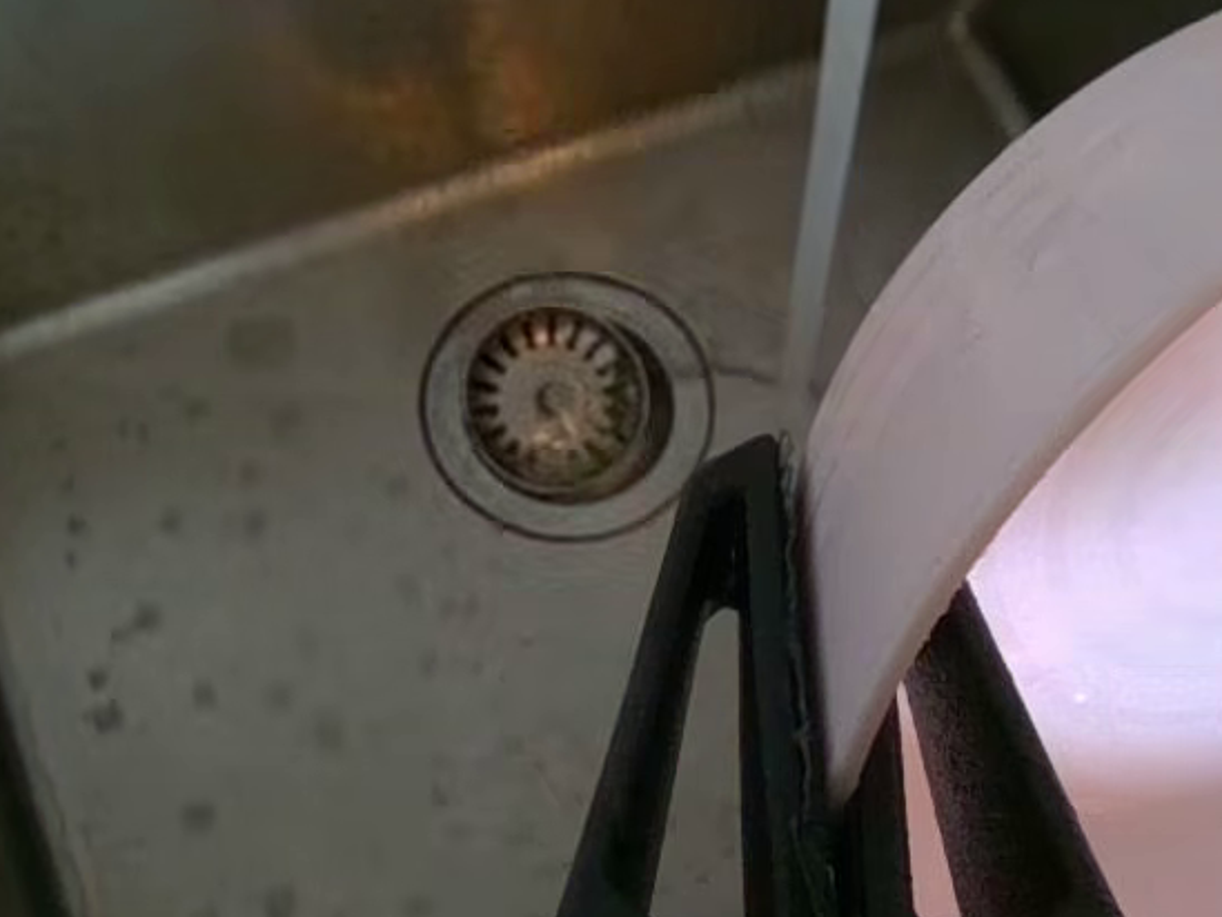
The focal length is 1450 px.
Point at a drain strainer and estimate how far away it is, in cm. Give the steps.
Location: (570, 397)
Edges: (424, 407), (711, 407)
Apparent span = 711 − 424 = 287 px
True span ≈ 11.1 cm
Depth = focal length × true span ÷ apparent span = 1450 × 11.1 ÷ 287 = 56.1 cm
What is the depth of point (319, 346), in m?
0.559
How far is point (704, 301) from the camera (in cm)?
57.1
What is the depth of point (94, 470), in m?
0.545
